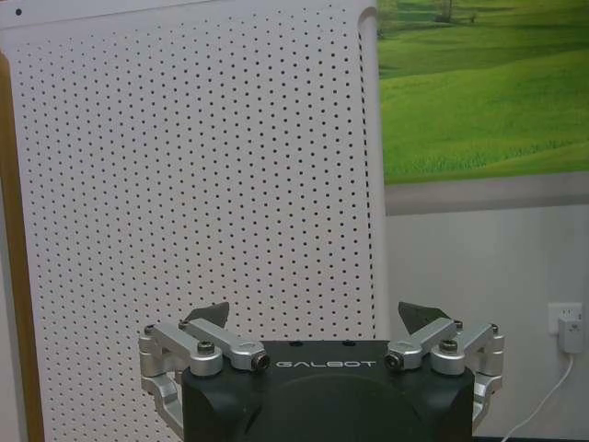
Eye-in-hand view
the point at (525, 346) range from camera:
0.982m
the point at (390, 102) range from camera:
0.996m
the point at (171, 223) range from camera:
0.529m
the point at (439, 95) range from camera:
0.976m
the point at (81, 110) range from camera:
0.540m
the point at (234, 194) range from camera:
0.514m
